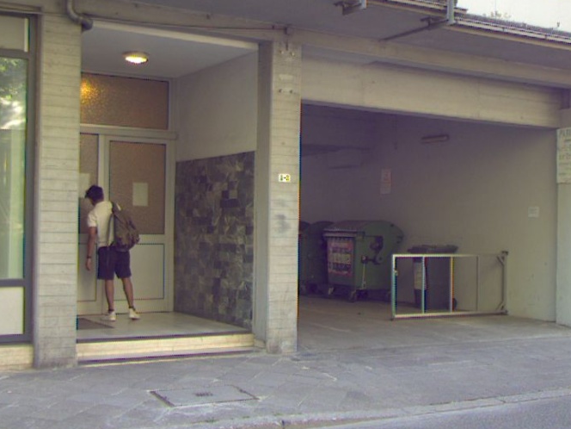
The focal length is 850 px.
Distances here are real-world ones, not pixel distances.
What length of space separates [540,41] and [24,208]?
6487mm

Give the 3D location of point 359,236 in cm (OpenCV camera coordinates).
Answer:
(132, 38, 1529)

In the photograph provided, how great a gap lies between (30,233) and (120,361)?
1.51 meters

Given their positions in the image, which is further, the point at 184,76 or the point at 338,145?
the point at 338,145

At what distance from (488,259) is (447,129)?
2324 mm

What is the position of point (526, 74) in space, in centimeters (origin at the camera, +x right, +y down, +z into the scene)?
(333, -185, 1182)

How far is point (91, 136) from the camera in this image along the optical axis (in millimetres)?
10944

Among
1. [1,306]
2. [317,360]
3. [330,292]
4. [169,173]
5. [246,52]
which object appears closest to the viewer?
[1,306]

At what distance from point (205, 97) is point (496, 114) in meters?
4.22

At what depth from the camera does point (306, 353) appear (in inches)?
364

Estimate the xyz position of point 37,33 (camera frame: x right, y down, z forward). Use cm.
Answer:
(-239, -167, 811)

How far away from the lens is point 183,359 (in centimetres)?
865

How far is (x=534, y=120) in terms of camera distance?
41.5ft

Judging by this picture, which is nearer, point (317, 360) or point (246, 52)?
point (317, 360)

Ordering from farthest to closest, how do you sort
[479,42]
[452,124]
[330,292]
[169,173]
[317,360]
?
[330,292]
[452,124]
[169,173]
[479,42]
[317,360]

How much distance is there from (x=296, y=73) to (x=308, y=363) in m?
3.46

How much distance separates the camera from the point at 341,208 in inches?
688

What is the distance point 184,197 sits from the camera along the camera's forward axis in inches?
443

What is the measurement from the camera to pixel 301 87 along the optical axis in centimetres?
1030

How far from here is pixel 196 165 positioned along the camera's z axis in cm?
1109

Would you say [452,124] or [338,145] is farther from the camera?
[338,145]

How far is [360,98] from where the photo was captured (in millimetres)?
10831

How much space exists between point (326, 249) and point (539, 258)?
14.0ft
